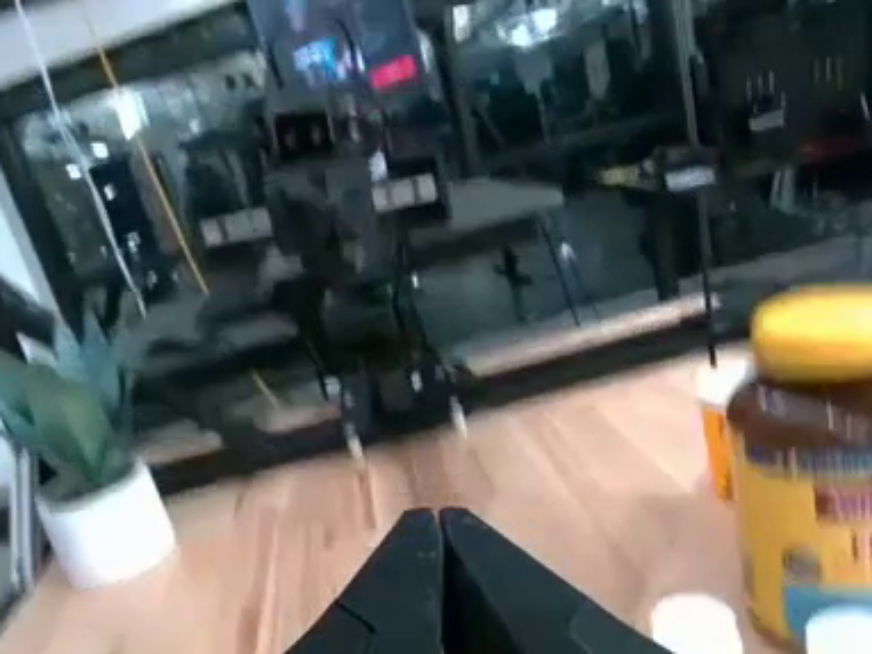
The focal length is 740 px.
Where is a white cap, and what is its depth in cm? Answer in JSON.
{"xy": [693, 618], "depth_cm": 23.8}
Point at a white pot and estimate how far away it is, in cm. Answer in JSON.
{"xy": [112, 532], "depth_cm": 60.3}
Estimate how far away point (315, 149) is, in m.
0.543
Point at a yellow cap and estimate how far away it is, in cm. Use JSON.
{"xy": [829, 327], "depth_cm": 25.0}
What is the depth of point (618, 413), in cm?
65.3
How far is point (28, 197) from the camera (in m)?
3.357
